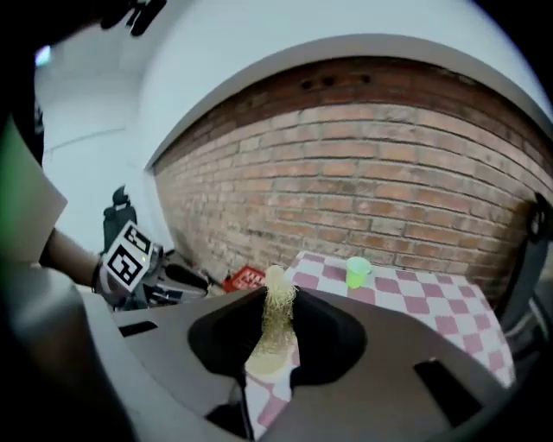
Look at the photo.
Depth to the scrubber at (x=276, y=324), please. Answer: 3.5 in
Tell me if the spot at (x=349, y=294) is nearer to the camera than 9 in. (Y/N) Answer: N
How far is the spot at (x=305, y=173) from where the picture was taken? Answer: 18.0 in
For this image, is the spot at (x=193, y=192) less than 80 in away from the camera? (Y/N) Answer: Y
The spot at (x=232, y=274) is how far from the camera? Answer: 41.7 in
Tell me the distance between the spot at (x=366, y=237) and the scrubber at (x=276, y=324). Answer: 18.3 in
